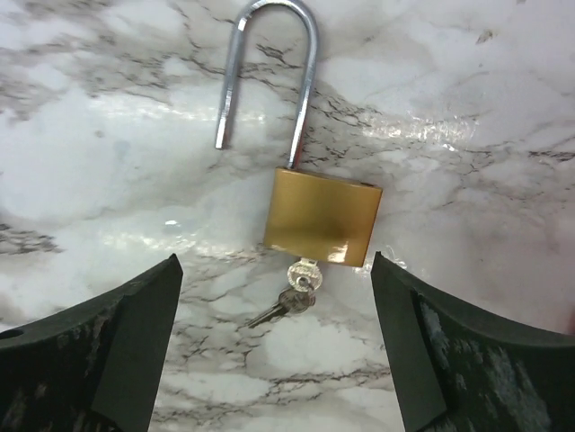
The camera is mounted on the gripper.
Q1. Looking across the image horizontally, which side of the long-shackled padlock at column 322, row 215 are the gripper fingers on?
A1. Left.

Q2. What should the robot do to move the long-shackled padlock at column 322, row 215 to where the key at column 294, row 301 is? Give the distances along the camera's left/right, up/down and forward/back. Use centimeters. Round it.
A2. Left by 1cm, down by 5cm, forward by 3cm.

